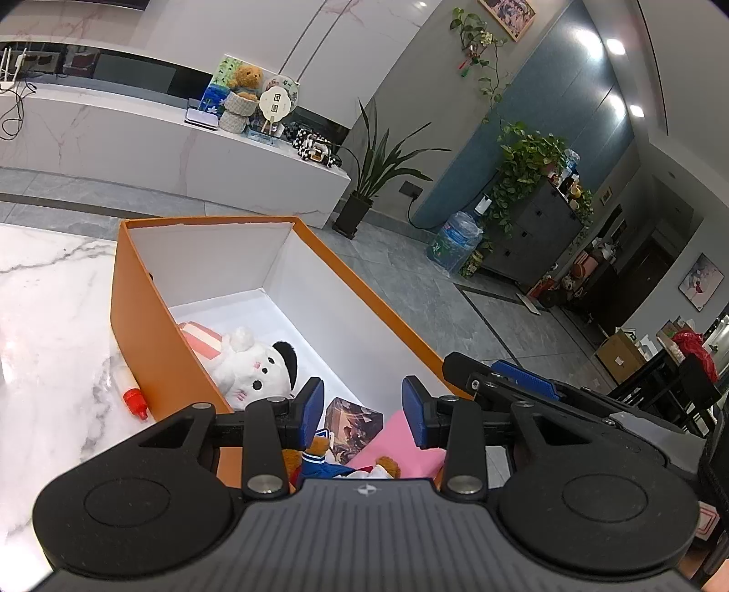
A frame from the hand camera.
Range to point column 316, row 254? It's about 34.7 centimetres away.
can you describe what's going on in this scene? a black two-fingered gripper is held over an open box with plush toys and a few other items inside, sitting on a white marbled table. behind it is a room with grey floor tiles, a long white counter and several green plants. the view is tilted, so the room looks slanted.
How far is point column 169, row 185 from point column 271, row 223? roughly 111.5 centimetres
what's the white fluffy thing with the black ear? it's a stuffed animal toy.
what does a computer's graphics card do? it processes and renders the images that get shown on the screen.
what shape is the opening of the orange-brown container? rectangular
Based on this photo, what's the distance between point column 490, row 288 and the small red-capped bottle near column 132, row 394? ~264.7 centimetres
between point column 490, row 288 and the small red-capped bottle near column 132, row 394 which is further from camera point column 490, row 288
